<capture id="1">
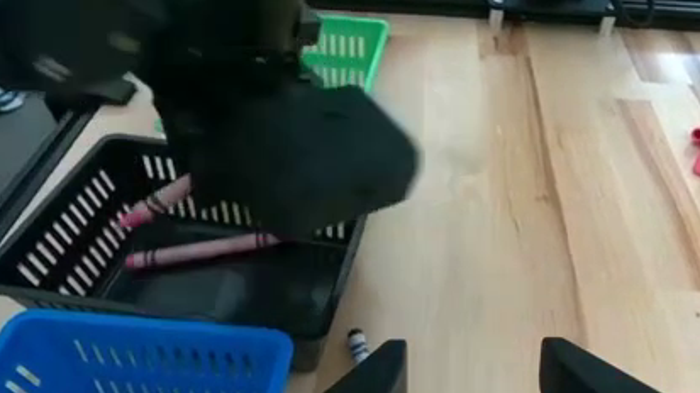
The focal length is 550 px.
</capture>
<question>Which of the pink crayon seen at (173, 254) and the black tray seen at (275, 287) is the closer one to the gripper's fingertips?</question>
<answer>The black tray</answer>
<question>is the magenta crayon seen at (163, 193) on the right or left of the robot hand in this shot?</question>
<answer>Left</answer>
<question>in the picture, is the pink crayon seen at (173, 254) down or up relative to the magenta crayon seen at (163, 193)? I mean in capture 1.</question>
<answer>Down</answer>
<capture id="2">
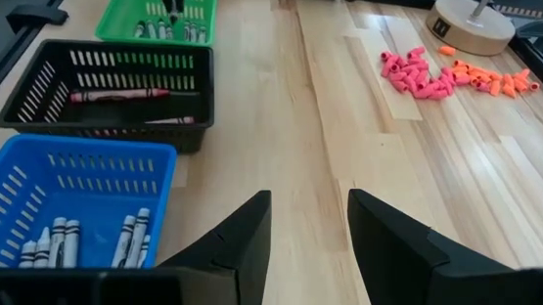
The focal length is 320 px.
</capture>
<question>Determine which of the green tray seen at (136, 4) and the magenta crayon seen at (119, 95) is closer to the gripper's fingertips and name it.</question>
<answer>The magenta crayon</answer>
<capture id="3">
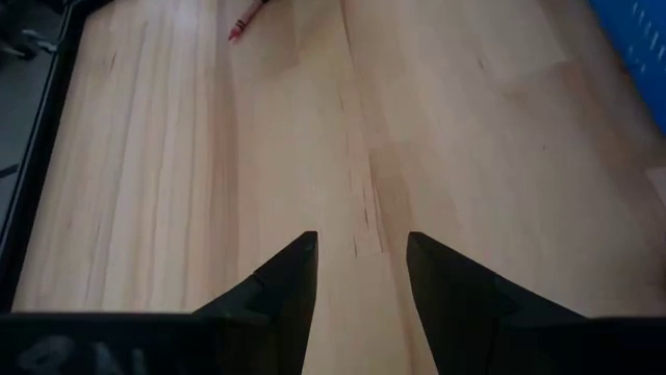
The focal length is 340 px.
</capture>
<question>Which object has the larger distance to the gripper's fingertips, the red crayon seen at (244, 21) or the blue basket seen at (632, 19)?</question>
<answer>The red crayon</answer>
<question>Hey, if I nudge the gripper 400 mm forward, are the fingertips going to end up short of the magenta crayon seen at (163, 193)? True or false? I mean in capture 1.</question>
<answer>False</answer>
